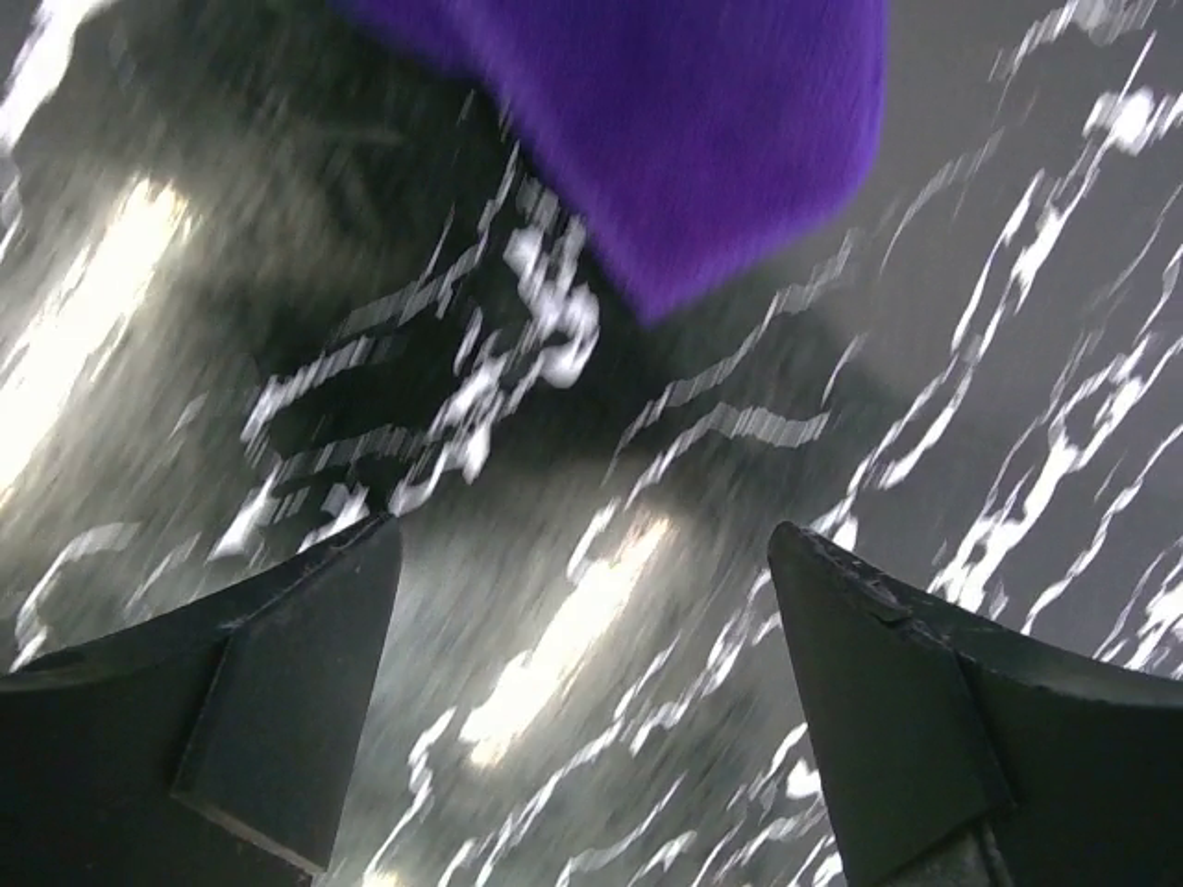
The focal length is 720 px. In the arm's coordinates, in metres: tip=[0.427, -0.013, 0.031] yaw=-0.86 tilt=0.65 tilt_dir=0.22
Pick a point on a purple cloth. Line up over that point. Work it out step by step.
Purple cloth: pixel (705, 128)
Going straight down, the gripper lands at: (556, 508)
Error right in the picture ≈ 0.029 m
Error up in the picture ≈ 0.082 m
Picture right, in the arm's axes = (cos(yaw), sin(yaw)) = (cos(-0.86), sin(-0.86)) = (0.652, -0.758)
Picture up, in the arm's axes = (-sin(yaw), cos(yaw)) = (0.758, 0.652)
Move = error right * picture right + error up * picture up = 0.029 * (0.652, -0.758) + 0.082 * (0.758, 0.652) = (0.081, 0.031) m
Target = tip + move = (0.427, -0.013) + (0.081, 0.031) = (0.508, 0.018) m
Distance to move = sqrt(0.081^2 + 0.031^2) = 0.087 m
Already lined up (within 0.02 m)? 0.087 >= 0.02, so no
